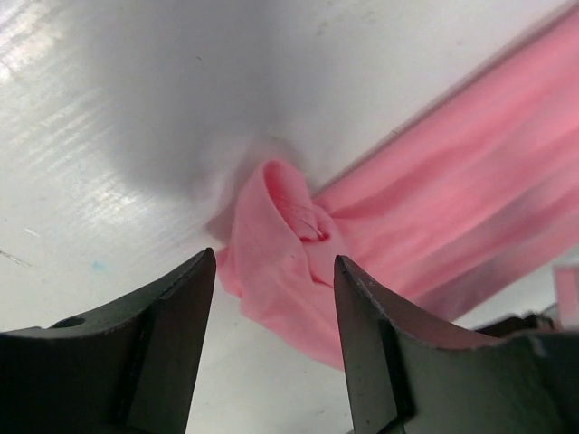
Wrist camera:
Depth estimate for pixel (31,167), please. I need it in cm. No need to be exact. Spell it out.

Thirteen centimetres.

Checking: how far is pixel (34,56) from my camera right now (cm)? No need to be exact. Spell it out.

Eleven centimetres.

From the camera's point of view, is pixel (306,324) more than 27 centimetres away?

No.

